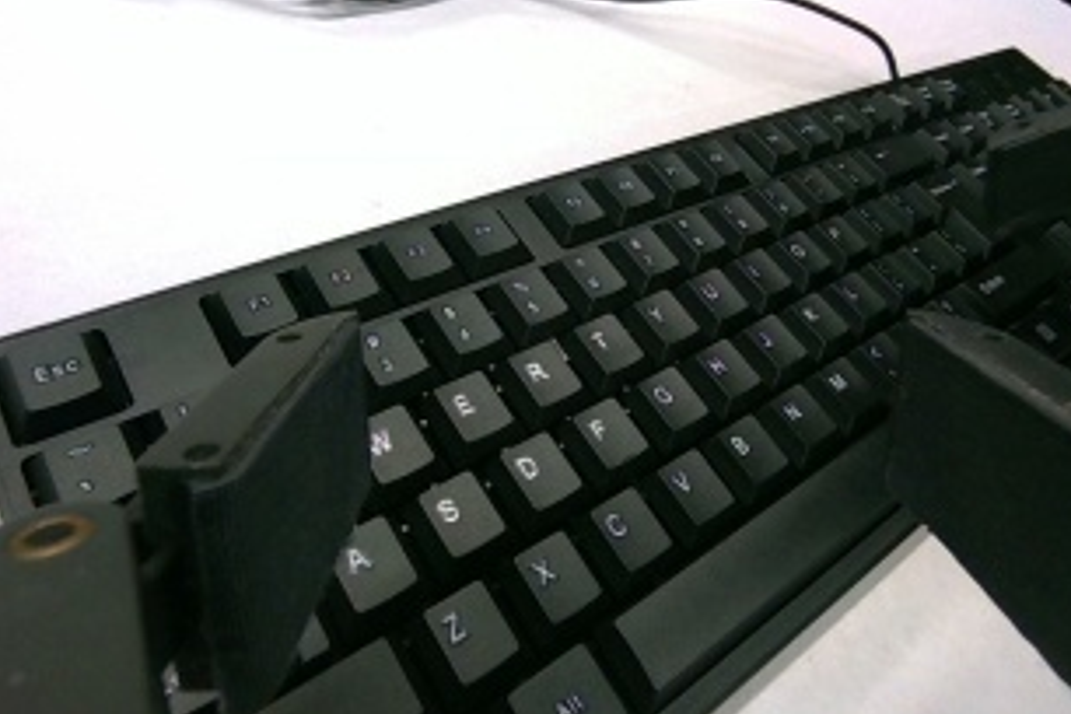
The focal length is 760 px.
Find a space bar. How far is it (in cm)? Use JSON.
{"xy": [698, 617], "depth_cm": 14.7}
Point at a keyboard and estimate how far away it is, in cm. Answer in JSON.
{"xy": [635, 362], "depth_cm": 17.8}
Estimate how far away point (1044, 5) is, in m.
0.474
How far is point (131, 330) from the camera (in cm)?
15.1
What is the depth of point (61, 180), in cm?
19.2
